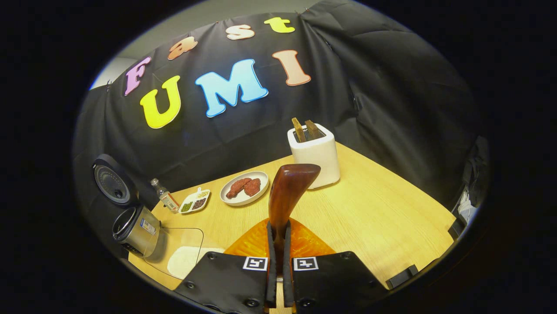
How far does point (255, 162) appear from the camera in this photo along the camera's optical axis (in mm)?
846

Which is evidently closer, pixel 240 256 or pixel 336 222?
pixel 240 256

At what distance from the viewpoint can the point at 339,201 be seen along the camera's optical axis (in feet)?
1.086

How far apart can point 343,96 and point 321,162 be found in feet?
2.250

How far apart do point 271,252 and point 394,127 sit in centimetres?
84.5

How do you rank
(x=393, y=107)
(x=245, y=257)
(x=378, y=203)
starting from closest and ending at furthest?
1. (x=245, y=257)
2. (x=378, y=203)
3. (x=393, y=107)

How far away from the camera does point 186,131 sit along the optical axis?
2.229 ft

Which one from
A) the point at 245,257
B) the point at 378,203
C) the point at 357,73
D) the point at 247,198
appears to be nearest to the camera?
the point at 245,257

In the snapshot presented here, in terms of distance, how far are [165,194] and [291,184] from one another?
63.6 centimetres

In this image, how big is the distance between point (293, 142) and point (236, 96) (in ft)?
1.818

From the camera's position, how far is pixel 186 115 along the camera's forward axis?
0.651 meters

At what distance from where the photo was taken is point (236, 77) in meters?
0.667

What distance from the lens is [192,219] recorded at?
1.387 feet

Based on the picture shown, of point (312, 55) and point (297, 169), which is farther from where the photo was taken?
point (312, 55)

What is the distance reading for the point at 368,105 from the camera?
26.65 inches

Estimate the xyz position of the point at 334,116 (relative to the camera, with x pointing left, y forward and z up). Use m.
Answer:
(-0.355, 0.833, 0.321)

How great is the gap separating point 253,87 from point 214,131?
1.201ft

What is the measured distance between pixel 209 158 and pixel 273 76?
68.0 centimetres

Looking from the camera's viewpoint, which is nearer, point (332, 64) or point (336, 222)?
point (336, 222)

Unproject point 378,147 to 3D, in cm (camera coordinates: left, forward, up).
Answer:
(-57.7, 67.9, 8.0)

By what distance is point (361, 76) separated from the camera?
60.6cm

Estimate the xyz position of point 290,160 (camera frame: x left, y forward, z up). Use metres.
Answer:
(-0.048, 0.649, -0.005)

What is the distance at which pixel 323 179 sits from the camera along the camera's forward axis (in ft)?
1.290
